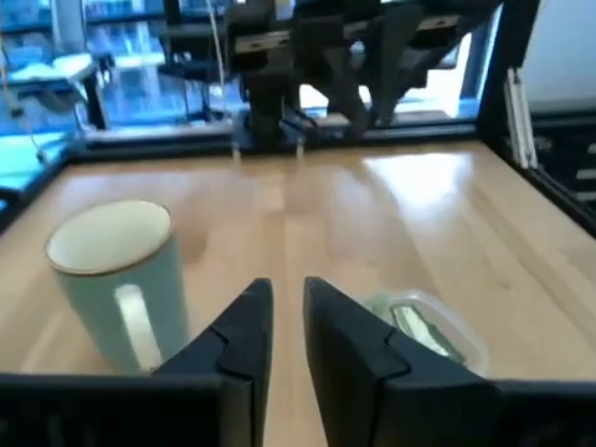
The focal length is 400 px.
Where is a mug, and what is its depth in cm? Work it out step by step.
Pixel: (111, 247)
Edges: (67, 297), (181, 277)
Span in the image = sqrt((181 - 67)^2 + (297 - 277)^2) = 116 px
True span: about 8.2 cm
Depth = focal length * true span / span in the image = 400 * 8.2 / 116 = 28.3 cm
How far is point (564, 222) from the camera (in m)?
0.45
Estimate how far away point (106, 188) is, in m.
0.64
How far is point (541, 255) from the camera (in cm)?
41.0
